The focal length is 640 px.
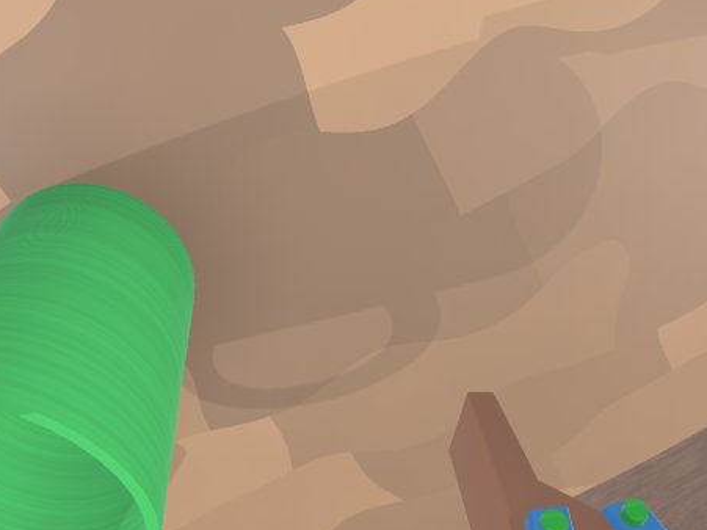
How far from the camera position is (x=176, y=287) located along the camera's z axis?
0.612ft

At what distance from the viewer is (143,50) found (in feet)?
0.577

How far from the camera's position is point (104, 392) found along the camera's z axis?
4.90 inches

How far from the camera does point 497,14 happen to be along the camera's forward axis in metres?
0.186

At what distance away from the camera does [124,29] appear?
0.172 meters

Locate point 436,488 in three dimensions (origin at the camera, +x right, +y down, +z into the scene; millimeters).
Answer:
(42, 104, 288)

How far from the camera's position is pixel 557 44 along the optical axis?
0.635ft

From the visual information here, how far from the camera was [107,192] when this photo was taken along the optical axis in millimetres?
192

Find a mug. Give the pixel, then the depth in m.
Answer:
[69,366], 0.122 m

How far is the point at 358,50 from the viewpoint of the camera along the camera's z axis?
186mm
